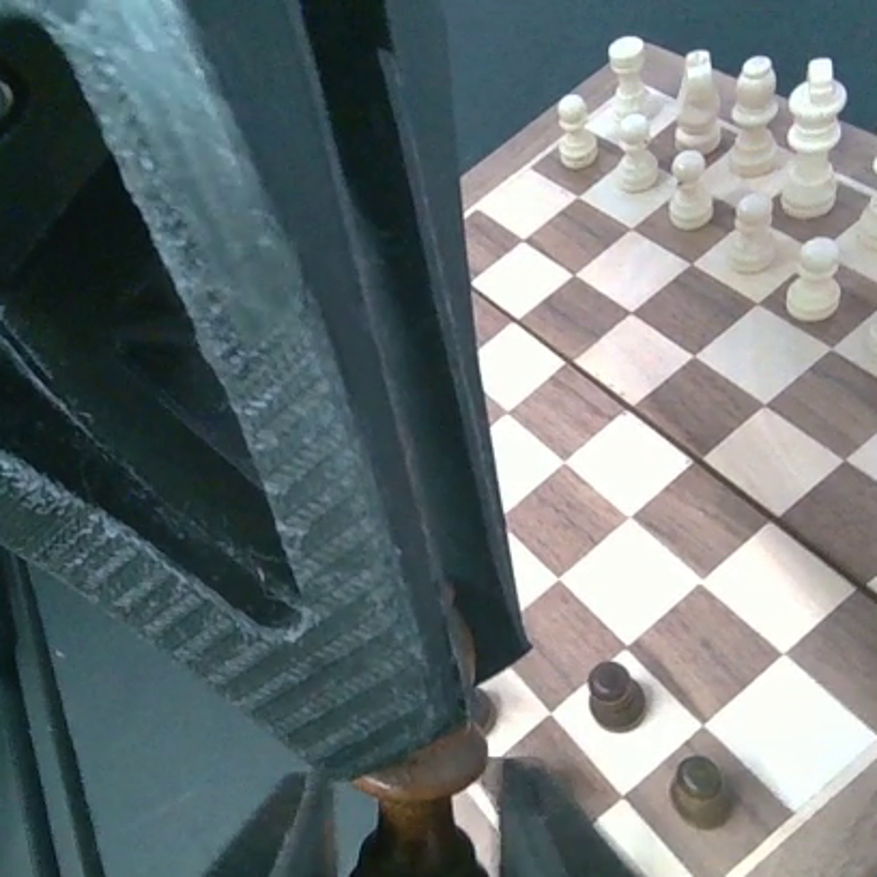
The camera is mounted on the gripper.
If the hand keeps moving straight where it points, how far until the fingertips are level with the board located at 824,542 in meters? Use a full sentence. Depth-wise, along the approach, the board located at 824,542 lies in front of the fingers by 0.146 m.
To get the small pawn located at 815,295 straight ahead of the gripper, up or down in its camera view? Use a full sentence. Pointing the TCP at the small pawn located at 815,295 means moving it in the image up.
how much further does the gripper need to advance to be level with the small pawn located at 815,295
[meters] Use a full sentence. The approach-axis offset between the TCP and the small pawn located at 815,295 is 0.207 m.
Where does the small pawn located at 815,295 sit laterally compared with the fingertips in meters? Use a full sentence. The lateral shift required before the jaws line up with the small pawn located at 815,295 is 0.131 m right.
Is the board located at 824,542 positioned to the left or right of the gripper in this frame? Use a full sentence. In the photo, the board located at 824,542 is found to the right of the gripper.
